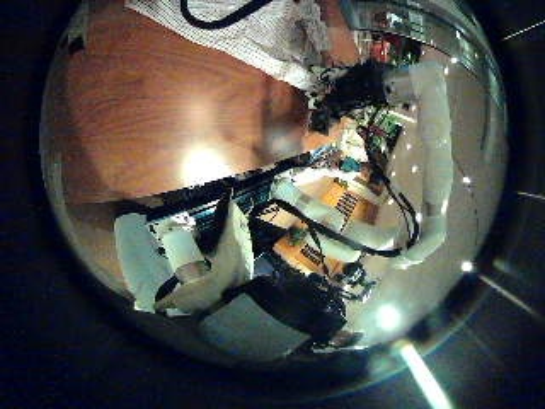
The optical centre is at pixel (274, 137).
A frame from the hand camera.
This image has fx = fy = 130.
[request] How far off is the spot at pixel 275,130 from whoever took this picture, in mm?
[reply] 330 mm
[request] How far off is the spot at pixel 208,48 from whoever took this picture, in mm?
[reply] 151 mm
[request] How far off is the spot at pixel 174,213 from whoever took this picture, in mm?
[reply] 245 mm
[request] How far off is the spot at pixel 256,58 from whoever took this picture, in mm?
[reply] 205 mm
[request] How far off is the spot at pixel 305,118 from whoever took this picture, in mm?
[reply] 418 mm
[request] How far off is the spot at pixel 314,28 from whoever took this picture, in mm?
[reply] 221 mm
